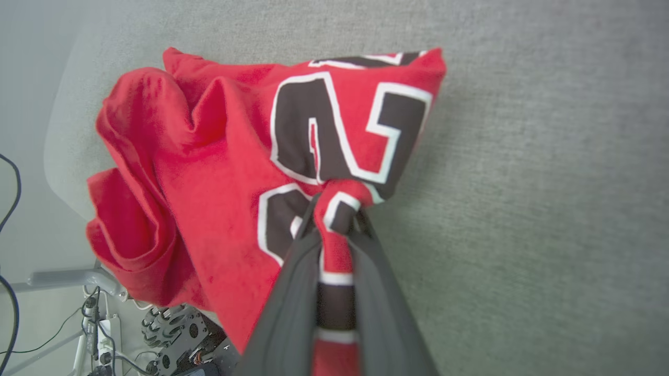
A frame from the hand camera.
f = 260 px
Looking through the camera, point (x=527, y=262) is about 9.8 cm away.
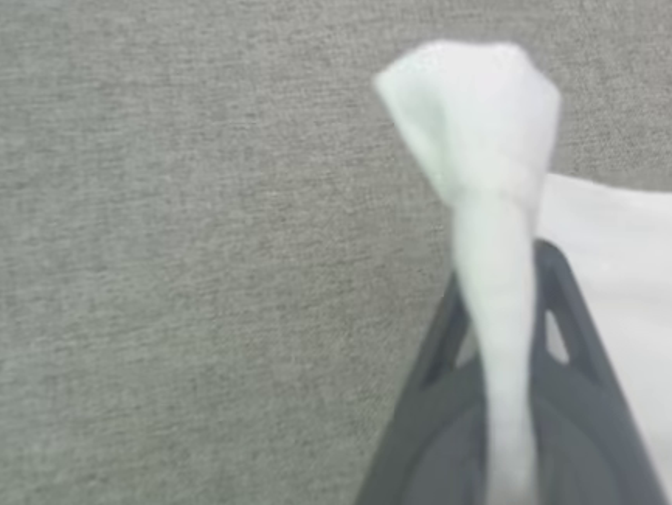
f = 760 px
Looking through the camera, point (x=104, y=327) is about 18.9 cm away.
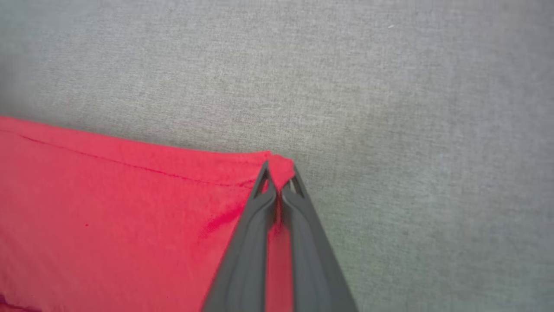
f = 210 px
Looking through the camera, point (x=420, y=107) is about 13.2 cm away.
